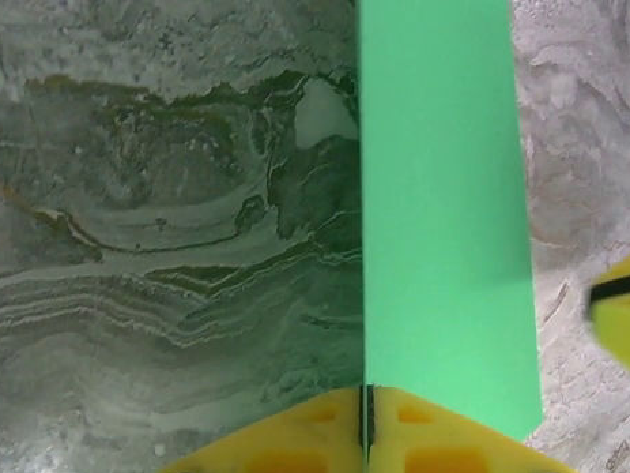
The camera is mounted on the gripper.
Is the surface at (425, 105) further away from the camera than the surface at (86, 7)?
Answer: yes
